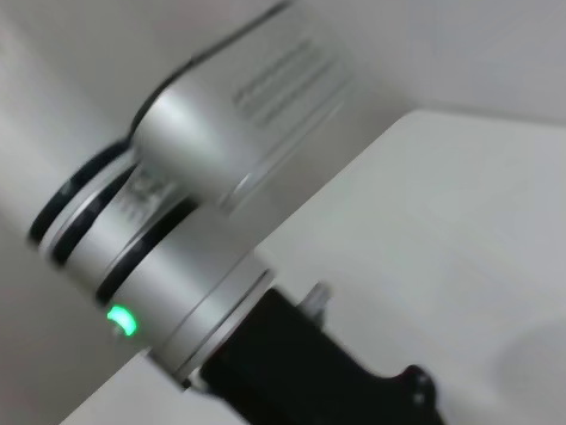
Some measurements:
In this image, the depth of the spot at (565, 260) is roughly 524 millimetres.
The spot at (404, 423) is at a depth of 307 millimetres.
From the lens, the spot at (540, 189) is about 611 millimetres away.
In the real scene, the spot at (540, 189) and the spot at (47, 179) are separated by 429 millimetres, point to point.
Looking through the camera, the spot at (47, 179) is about 330 millimetres away.
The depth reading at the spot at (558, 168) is 619 millimetres.
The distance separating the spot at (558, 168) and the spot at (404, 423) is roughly 385 millimetres.
